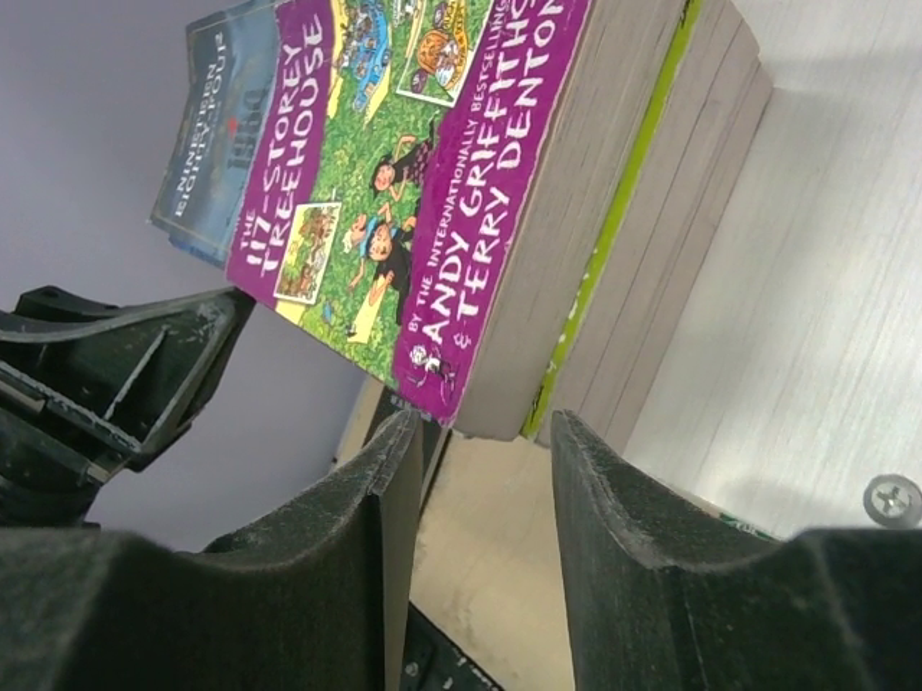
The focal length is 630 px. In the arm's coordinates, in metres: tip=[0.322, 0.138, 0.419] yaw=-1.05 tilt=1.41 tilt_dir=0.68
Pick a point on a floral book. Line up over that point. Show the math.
Floral book: at (419, 82)
Going straight down, the gripper lands at: (622, 469)
Gap right in the picture ≈ -0.014 m
Gap up in the picture ≈ 0.112 m
Picture right, in the arm's axes = (cos(yaw), sin(yaw)) = (cos(-1.05), sin(-1.05)) = (0.498, -0.867)
Picture up, in the arm's axes = (-sin(yaw), cos(yaw)) = (0.867, 0.498)
Move = gap right × picture right + gap up × picture up = -0.014 × (0.498, -0.867) + 0.112 × (0.867, 0.498) = (0.090, 0.068) m
Goal = tip + move = (0.322, 0.138) + (0.090, 0.068) = (0.412, 0.206) m
Length of the move = √(0.090² + 0.068²) = 0.113 m
Lined up before the move (within 0.02 m)? 0.113 ≥ 0.02, so no
